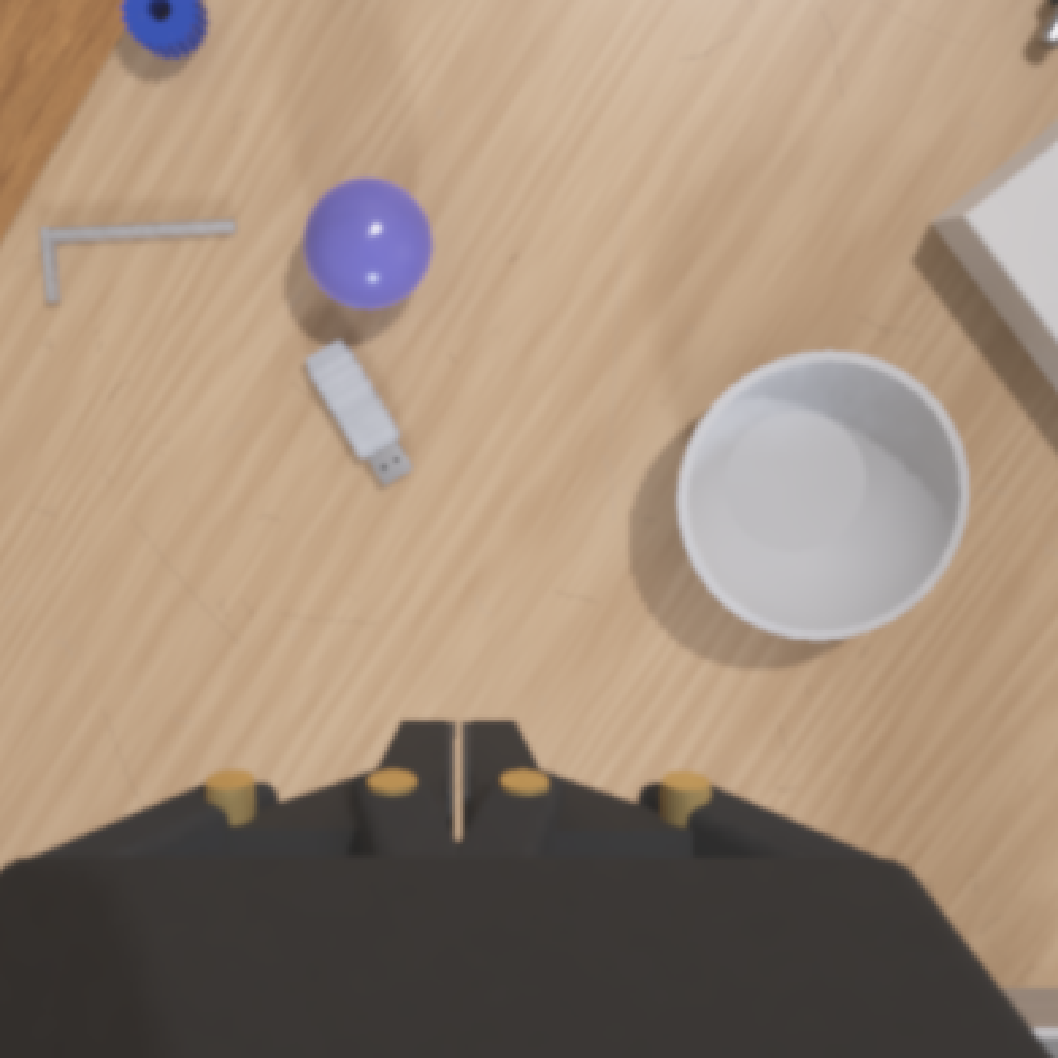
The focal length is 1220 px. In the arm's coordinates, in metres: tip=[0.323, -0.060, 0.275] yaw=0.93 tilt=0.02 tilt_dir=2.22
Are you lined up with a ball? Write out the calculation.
Ball: at (366, 242)
Going straight down, the gripper lands at: (454, 467)
Offset right in the image ~ -0.027 m
Offset up in the image ~ 0.077 m
Image right, in the arm's axes = (cos(yaw), sin(yaw)) = (cos(0.93), sin(0.93)) = (0.598, 0.802)
Image up, in the arm's axes = (-sin(yaw), cos(yaw)) = (-0.802, 0.598)
Move = offset right * image right + offset up * image up = -0.027 * (0.598, 0.802) + 0.077 * (-0.802, 0.598) = (-0.078, 0.024) m
Target = tip + move = (0.323, -0.060) + (-0.078, 0.024) = (0.245, -0.036) m
Length of the move = sqrt((-0.078)**2 + 0.024**2) = 0.082 m
Lined up (within 0.02 m)? 0.082 >= 0.02, so no
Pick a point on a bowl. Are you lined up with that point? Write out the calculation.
Bowl: at (823, 493)
Going straight down, the gripper lands at: (454, 467)
Offset right in the image ~ 0.131 m
Offset up in the image ~ -0.008 m
Image right, in the arm's axes = (cos(yaw), sin(yaw)) = (cos(0.93), sin(0.93)) = (0.598, 0.802)
Image up, in the arm's axes = (-sin(yaw), cos(yaw)) = (-0.802, 0.598)
Move = offset right * image right + offset up * image up = 0.131 * (0.598, 0.802) + (-0.008) * (-0.802, 0.598) = (0.085, 0.100) m
Target = tip + move = (0.323, -0.060) + (0.085, 0.100) = (0.408, 0.040) m
Length of the move = sqrt(0.085**2 + 0.100**2) = 0.131 m
Lined up (within 0.02 m)? 0.131 >= 0.02, so no
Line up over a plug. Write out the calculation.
Plug: at (358, 409)
Going straight down, the gripper lands at: (454, 467)
Offset right in the image ~ -0.033 m
Offset up in the image ~ 0.021 m
Image right, in the arm's axes = (cos(yaw), sin(yaw)) = (cos(0.93), sin(0.93)) = (0.598, 0.802)
Image up, in the arm's axes = (-sin(yaw), cos(yaw)) = (-0.802, 0.598)
Move = offset right * image right + offset up * image up = -0.033 * (0.598, 0.802) + 0.021 * (-0.802, 0.598) = (-0.037, -0.014) m
Target = tip + move = (0.323, -0.060) + (-0.037, -0.014) = (0.286, -0.074) m
Length of the move = sqrt((-0.037)**2 + (-0.014)**2) = 0.040 m
Lined up before moving (within 0.02 m)? 0.040 >= 0.02, so no
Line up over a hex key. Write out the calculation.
Hex key: at (117, 234)
Going straight down, the gripper lands at: (454, 467)
Offset right in the image ~ -0.115 m
Offset up in the image ~ 0.081 m
Image right, in the arm's axes = (cos(yaw), sin(yaw)) = (cos(0.93), sin(0.93)) = (0.598, 0.802)
Image up, in the arm's axes = (-sin(yaw), cos(yaw)) = (-0.802, 0.598)
Move = offset right * image right + offset up * image up = -0.115 * (0.598, 0.802) + 0.081 * (-0.802, 0.598) = (-0.134, -0.044) m
Target = tip + move = (0.323, -0.060) + (-0.134, -0.044) = (0.189, -0.104) m
Length of the move = sqrt((-0.134)**2 + (-0.044)**2) = 0.141 m
Lined up before moving (within 0.02 m)? 0.141 >= 0.02, so no
